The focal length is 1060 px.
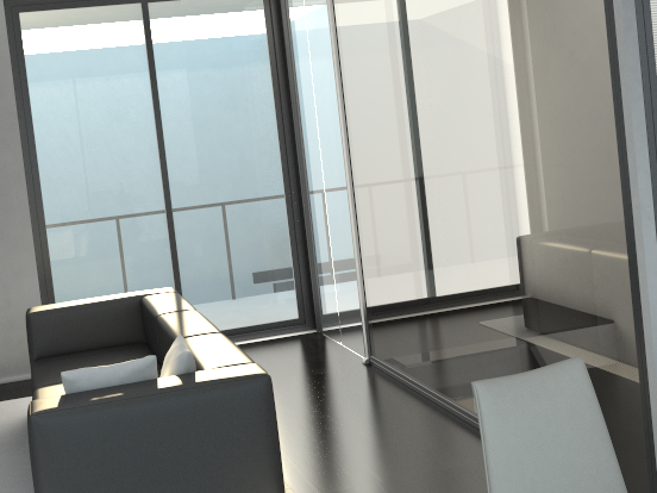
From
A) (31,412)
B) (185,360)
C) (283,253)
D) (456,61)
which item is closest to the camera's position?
(31,412)

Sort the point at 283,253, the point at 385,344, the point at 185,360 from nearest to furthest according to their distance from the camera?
the point at 185,360, the point at 385,344, the point at 283,253

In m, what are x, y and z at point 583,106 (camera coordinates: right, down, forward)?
(0.94, -0.51, 3.88)

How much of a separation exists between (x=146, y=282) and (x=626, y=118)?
4.87 metres

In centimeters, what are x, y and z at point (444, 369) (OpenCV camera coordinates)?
(61, 65, 563)

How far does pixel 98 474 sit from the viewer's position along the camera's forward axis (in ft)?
12.8

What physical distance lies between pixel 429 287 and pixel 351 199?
1273 millimetres

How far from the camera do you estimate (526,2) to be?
418 centimetres

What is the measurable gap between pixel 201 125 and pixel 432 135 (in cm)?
295

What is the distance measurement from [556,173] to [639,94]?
24.9 inches

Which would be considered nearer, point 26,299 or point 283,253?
point 26,299

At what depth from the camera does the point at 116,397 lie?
394cm

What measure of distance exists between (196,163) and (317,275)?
123 centimetres

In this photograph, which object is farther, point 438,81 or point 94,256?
point 94,256

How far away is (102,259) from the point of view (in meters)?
7.71

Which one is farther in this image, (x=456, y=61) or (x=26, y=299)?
(x=26, y=299)

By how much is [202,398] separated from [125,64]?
423 centimetres

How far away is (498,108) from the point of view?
15.0 ft

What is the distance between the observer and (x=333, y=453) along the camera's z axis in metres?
5.16

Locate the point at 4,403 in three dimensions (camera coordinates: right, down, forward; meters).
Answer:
(-2.10, 1.01, 6.84)

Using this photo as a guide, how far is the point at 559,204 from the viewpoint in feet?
13.7

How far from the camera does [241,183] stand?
26.2 ft

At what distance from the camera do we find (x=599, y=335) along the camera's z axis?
403 cm
